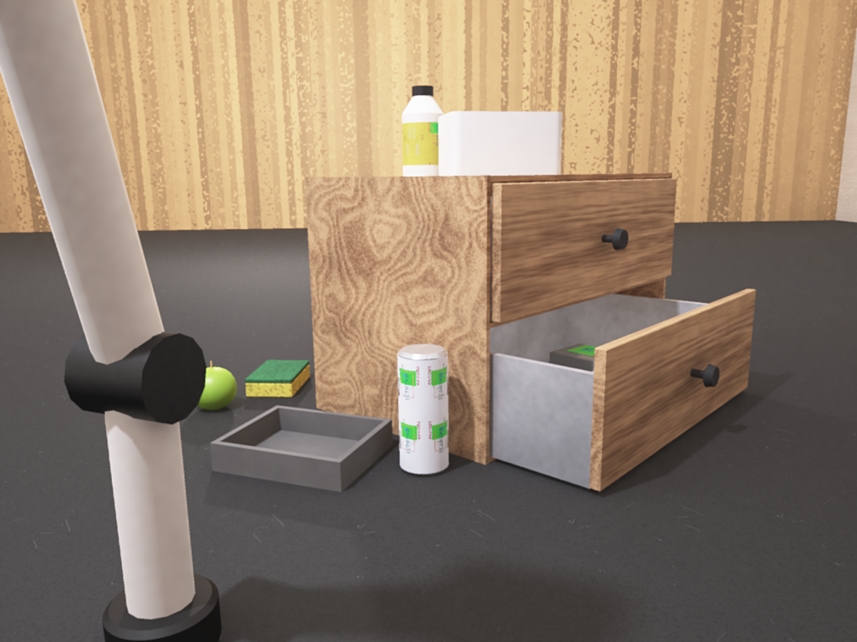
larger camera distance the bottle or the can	The bottle
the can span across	0.052 m
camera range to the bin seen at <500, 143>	0.820 m
